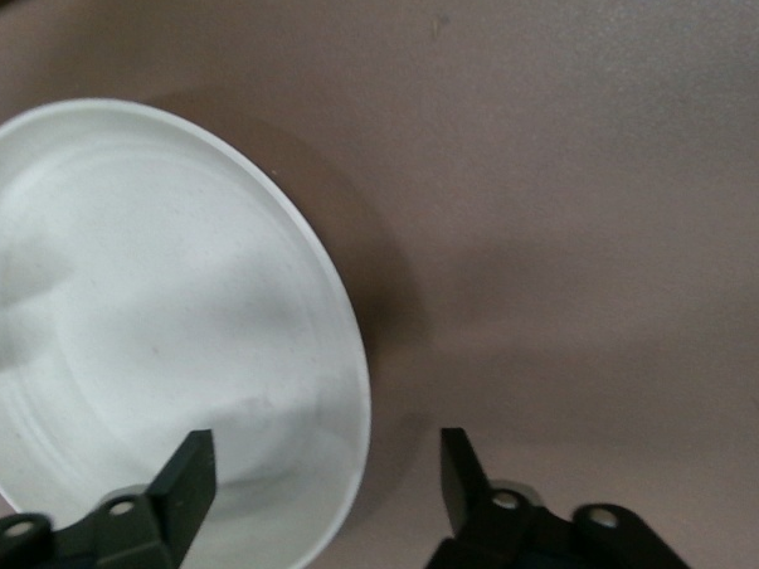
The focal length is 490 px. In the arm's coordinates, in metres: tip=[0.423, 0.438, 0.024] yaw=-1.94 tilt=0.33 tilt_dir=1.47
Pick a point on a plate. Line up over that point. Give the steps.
Plate: pixel (144, 306)
Spot straight below the gripper: (339, 428)
Offset right in the image ≈ -0.087 m
Offset up in the image ≈ 0.037 m
Image right, in the arm's axes = (cos(yaw), sin(yaw)) = (cos(-1.94), sin(-1.94)) = (-0.361, -0.933)
Image up, in the arm's axes = (-sin(yaw), cos(yaw)) = (0.933, -0.361)
Move = offset right × image right + offset up × image up = -0.087 × (-0.361, -0.933) + 0.037 × (0.933, -0.361) = (0.066, 0.068) m
Goal = tip + move = (0.423, 0.438) + (0.066, 0.068) = (0.489, 0.506) m
Length of the move = √(0.066² + 0.068²) = 0.095 m
Lined up before the move (within 0.02 m)? 0.095 ≥ 0.02, so no
